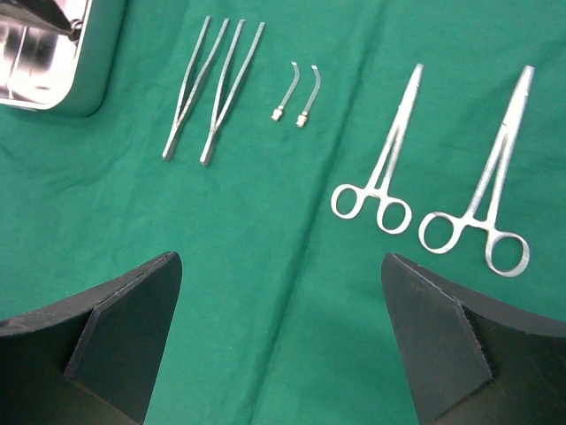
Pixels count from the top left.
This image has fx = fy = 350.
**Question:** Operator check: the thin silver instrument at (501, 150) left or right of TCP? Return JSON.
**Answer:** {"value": "right"}

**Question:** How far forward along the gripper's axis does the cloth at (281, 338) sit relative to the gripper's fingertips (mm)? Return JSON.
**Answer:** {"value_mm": 17}

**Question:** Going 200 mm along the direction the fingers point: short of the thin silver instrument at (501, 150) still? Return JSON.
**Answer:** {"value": false}

